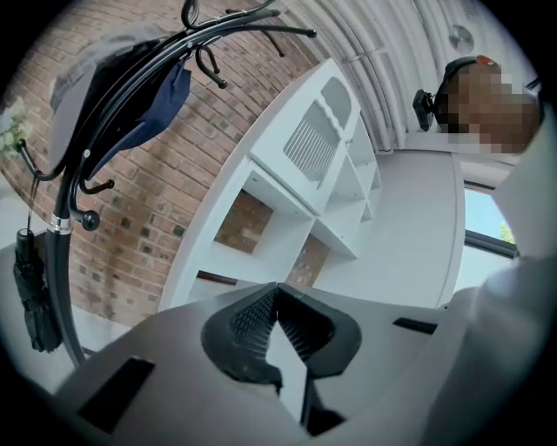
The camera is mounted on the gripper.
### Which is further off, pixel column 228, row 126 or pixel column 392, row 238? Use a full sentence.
Between pixel column 228, row 126 and pixel column 392, row 238, the one lying at greater depth is pixel column 392, row 238.

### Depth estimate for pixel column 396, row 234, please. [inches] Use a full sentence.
Pixel column 396, row 234 has a depth from the camera of 30.7 inches.

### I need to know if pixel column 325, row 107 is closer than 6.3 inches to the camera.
No

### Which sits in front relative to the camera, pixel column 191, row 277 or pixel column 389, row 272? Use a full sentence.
For pixel column 191, row 277 versus pixel column 389, row 272, closer to the camera is pixel column 191, row 277.

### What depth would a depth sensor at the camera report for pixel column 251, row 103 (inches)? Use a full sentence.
The distance between the camera and pixel column 251, row 103 comes out to 19.5 inches.

